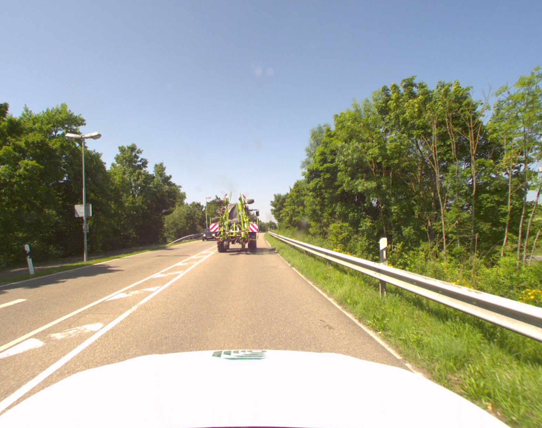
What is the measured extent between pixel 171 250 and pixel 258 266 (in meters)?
10.5

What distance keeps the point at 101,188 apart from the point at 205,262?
14.5 metres

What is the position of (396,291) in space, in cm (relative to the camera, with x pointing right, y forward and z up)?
(236, 670, -146)

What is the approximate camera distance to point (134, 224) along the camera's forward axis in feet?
108

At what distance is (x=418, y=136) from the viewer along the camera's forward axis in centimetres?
1511

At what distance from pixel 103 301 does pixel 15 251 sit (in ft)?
49.6

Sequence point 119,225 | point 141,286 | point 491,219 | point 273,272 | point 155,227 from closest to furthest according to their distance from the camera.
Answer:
point 141,286
point 273,272
point 491,219
point 119,225
point 155,227

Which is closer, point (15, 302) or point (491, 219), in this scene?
point (15, 302)

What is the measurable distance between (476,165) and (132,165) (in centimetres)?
3499

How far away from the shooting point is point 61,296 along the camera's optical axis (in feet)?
22.7

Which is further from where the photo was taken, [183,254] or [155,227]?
[155,227]

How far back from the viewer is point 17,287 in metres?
7.91

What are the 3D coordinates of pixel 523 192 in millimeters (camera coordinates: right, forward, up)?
(9933, 14573, 796)

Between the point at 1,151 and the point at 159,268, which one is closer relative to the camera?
the point at 159,268

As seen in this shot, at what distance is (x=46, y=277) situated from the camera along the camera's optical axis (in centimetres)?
976

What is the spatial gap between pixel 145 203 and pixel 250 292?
32.3m

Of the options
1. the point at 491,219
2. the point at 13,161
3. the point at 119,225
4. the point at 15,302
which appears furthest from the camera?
the point at 119,225

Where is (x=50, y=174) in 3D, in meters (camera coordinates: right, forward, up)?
(-12.45, 17.67, 2.19)

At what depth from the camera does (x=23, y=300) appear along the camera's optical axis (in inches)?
255

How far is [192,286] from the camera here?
26.8ft

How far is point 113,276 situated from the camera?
9818 mm

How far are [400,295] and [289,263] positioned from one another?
726 centimetres

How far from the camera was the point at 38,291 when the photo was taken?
7539 mm
